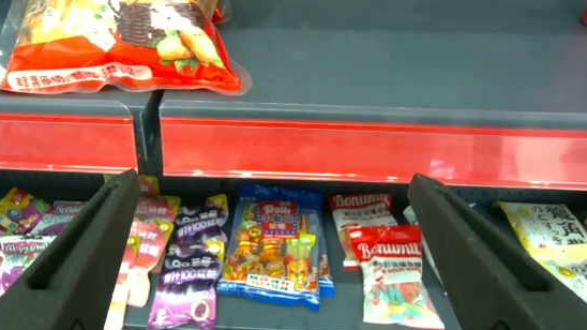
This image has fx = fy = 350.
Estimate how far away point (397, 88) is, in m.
0.261
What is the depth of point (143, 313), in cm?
44.9
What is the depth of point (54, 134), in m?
0.248
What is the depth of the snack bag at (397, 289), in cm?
48.2
